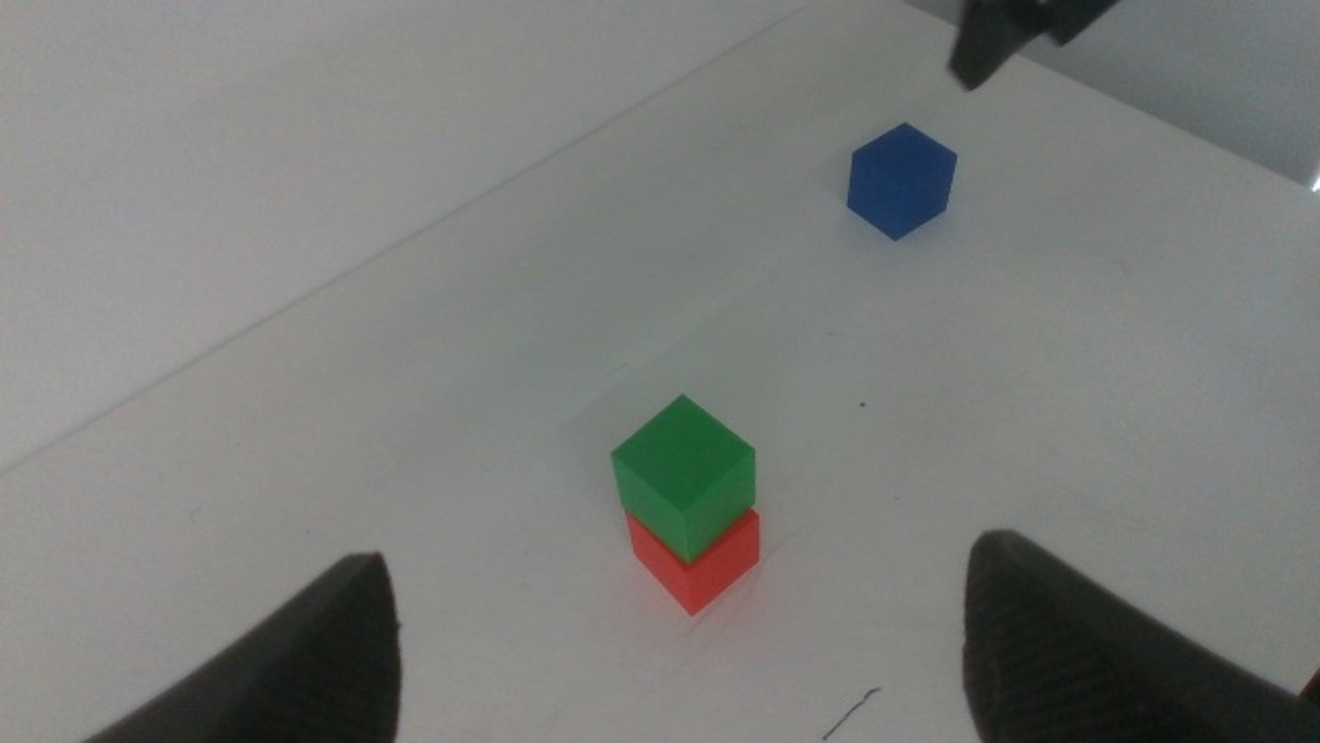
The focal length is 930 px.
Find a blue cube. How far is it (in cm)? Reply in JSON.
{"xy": [900, 182], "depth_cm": 65.6}
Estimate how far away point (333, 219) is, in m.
0.671
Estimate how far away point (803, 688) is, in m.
0.485
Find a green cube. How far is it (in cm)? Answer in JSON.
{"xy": [685, 463], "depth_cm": 45.2}
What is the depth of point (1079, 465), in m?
0.553
